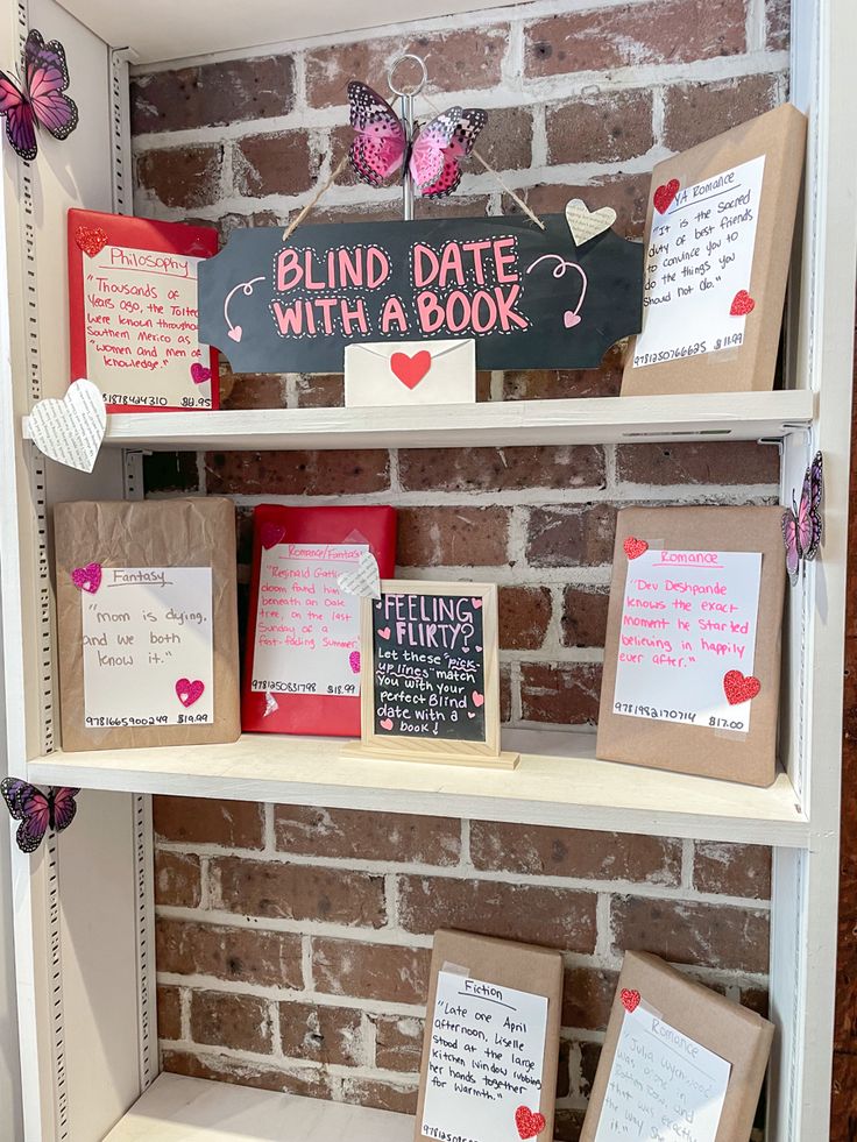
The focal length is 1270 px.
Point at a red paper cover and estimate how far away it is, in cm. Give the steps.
Location: (311, 532)
Endpoints: (288, 732), (332, 509)
Size in pixels = √((332 - 288)² + (732 - 509)²) = 227 px
Physical size ≈ 20.9 cm
Distance = focal length × physical size / size in pixels = 1270 × 20.9 / 227 = 116.9 cm
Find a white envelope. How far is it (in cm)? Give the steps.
Location: (410, 373)
Endpoints: (345, 375), (475, 370)
Size in pixels = √((475 - 345)² + (375 - 370)²) = 130 px
Physical size ≈ 10.3 cm
Distance = focal length × physical size / size in pixels = 1270 × 10.3 / 130 = 100.6 cm
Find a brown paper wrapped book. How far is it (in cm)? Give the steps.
Location: (147, 624)
Endpoints: (144, 503), (149, 745)
Size in pixels = √((149 - 144)² + (745 - 503)²) = 242 px
Physical size ≈ 21.0 cm
Distance = focal length × physical size / size in pixels = 1270 × 21.0 / 242 = 110.2 cm
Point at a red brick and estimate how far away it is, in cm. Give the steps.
Location: (575, 853)
Endpoints: (471, 844), (680, 863)
Size in pixels = √((680 - 471)² + (863 - 844)²) = 210 px
Physical size ≈ 19.2 cm
Distance = focal length × physical size / size in pixels = 1270 × 19.2 / 210 = 116.1 cm
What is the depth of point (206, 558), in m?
1.111
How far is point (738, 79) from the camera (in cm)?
106.3
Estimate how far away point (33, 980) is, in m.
1.071
